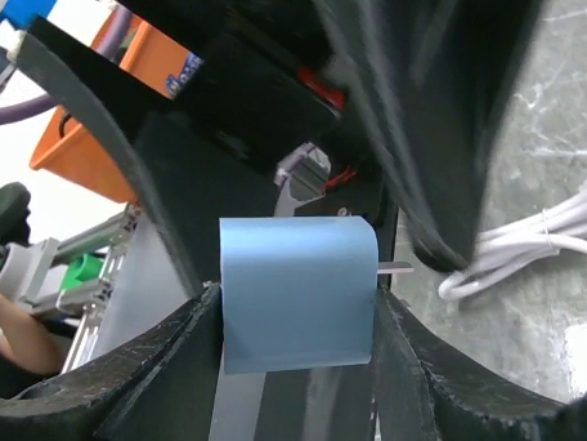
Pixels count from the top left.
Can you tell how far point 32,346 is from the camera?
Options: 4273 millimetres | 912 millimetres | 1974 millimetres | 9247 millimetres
912 millimetres
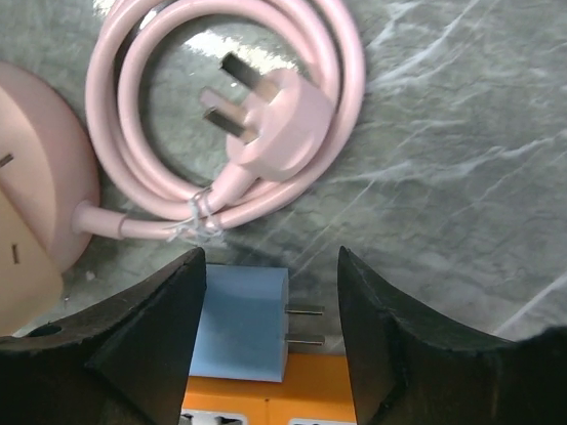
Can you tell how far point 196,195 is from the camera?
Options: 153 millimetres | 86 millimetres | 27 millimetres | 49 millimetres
153 millimetres
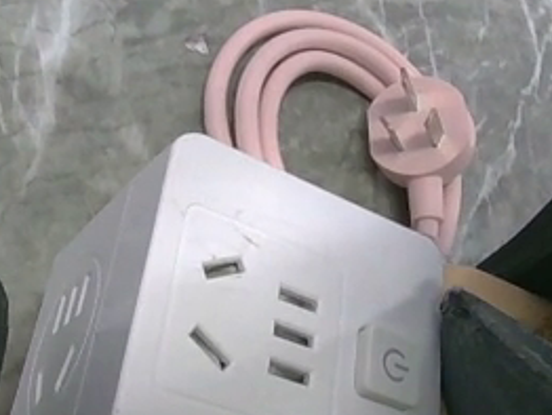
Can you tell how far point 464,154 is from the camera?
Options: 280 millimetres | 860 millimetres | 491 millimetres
280 millimetres
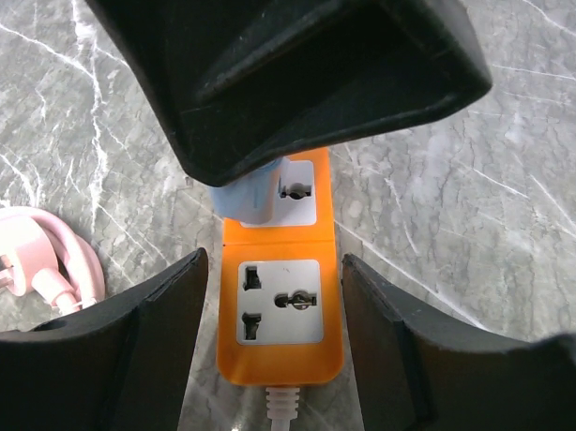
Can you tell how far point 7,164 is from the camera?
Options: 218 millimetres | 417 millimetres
218 millimetres
